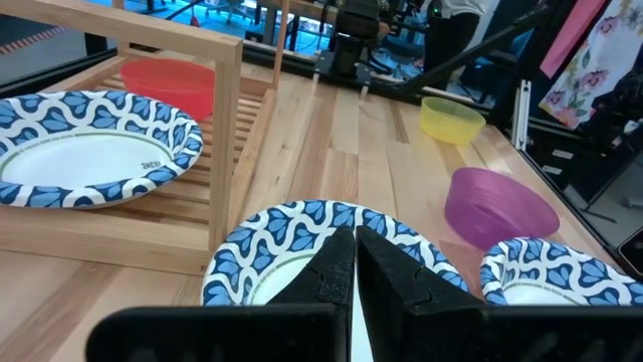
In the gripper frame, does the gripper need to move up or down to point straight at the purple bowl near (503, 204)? down
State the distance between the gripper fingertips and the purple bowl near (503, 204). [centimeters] 36.0 cm
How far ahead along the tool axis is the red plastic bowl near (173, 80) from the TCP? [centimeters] 36.0 cm
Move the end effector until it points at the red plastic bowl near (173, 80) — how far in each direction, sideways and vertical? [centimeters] left by 21.5 cm, then up by 3.8 cm
